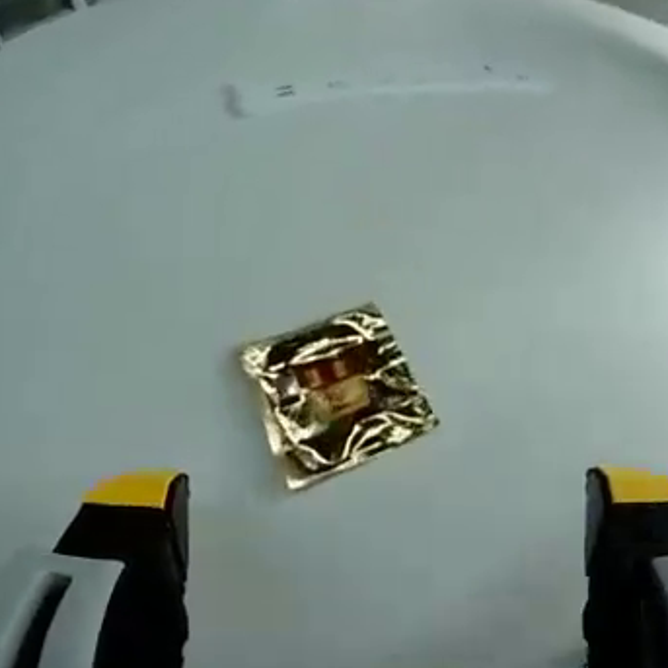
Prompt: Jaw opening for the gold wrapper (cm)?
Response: about 6.2 centimeters

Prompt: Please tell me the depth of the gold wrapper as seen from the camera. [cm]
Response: about 15.8 centimeters

